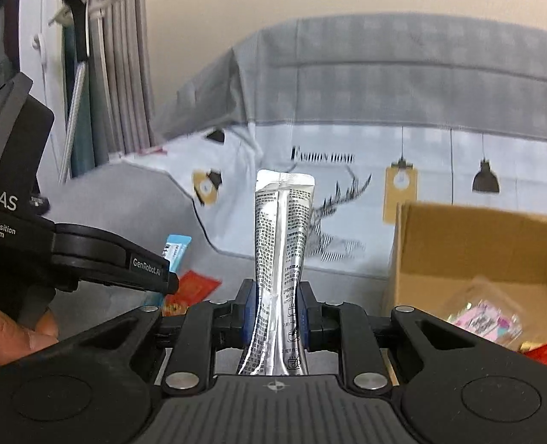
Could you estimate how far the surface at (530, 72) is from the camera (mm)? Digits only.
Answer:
432
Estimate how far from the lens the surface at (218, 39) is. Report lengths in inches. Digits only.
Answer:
32.2
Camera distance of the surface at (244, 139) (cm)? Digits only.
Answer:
64.6
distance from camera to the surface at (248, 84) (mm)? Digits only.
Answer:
637
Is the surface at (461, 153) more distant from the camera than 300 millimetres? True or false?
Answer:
True
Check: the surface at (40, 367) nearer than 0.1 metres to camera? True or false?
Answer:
True
